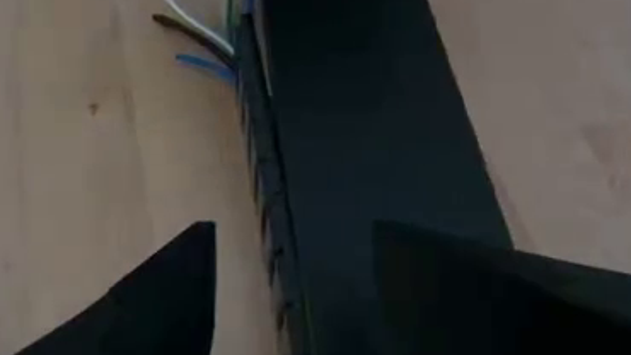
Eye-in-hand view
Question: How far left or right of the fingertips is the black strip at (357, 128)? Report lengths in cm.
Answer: Taken left-right from the claw, the black strip at (357, 128) is located 1.9 cm right.

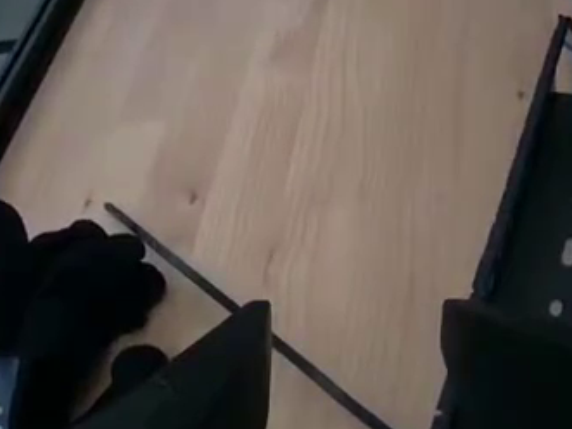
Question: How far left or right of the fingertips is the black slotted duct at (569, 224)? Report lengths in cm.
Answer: Taken left-right from the claw, the black slotted duct at (569, 224) is located 9.5 cm right.

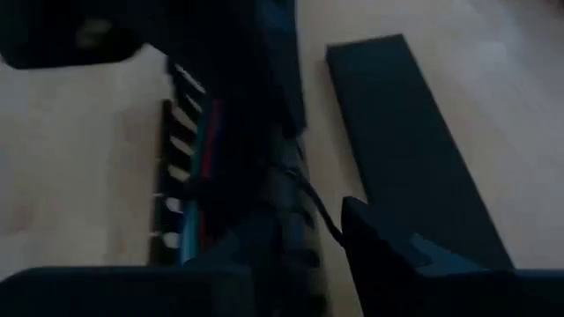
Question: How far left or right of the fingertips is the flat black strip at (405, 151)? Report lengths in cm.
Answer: Taken left-right from the claw, the flat black strip at (405, 151) is located 5.5 cm right.

